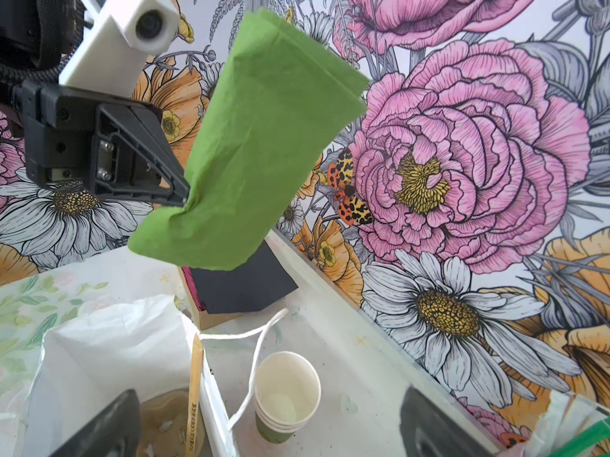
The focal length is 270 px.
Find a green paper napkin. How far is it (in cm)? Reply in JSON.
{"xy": [286, 99], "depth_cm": 15.8}
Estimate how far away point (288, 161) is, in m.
0.186
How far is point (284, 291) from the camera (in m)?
0.555
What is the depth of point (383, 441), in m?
0.444
